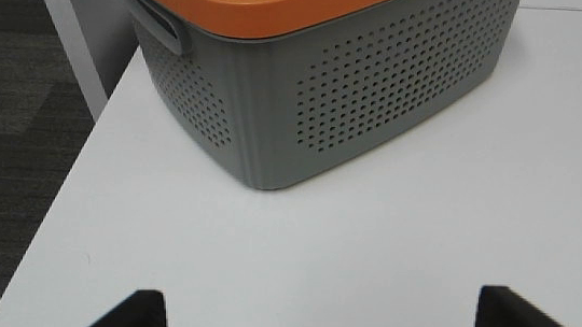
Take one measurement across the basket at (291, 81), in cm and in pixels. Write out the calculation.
True size ≈ 34.9 cm
Edges: (150, 70), (492, 70)
Size in pixels = 492 - 150 = 342 px
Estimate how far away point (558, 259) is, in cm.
43.1
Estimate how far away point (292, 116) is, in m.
0.408
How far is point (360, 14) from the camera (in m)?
0.373
